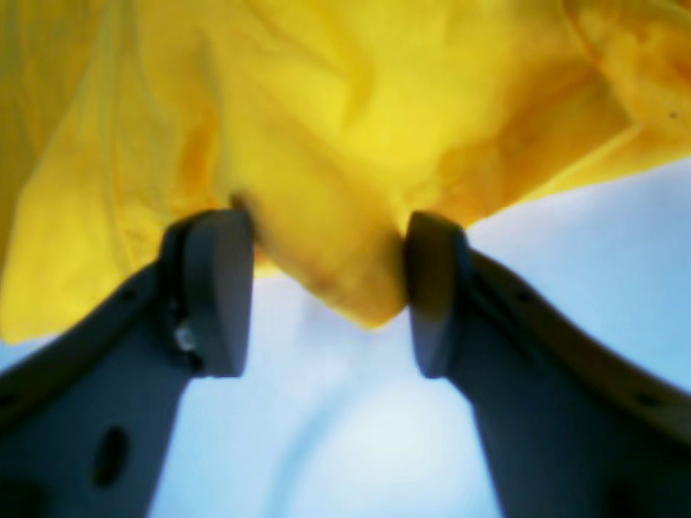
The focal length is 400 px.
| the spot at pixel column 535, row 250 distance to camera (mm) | 149 |
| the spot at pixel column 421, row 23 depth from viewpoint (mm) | 143 |
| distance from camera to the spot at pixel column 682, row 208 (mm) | 136 |
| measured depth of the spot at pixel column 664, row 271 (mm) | 138 |
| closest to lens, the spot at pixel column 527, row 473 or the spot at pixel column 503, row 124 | spot at pixel column 527, row 473 |
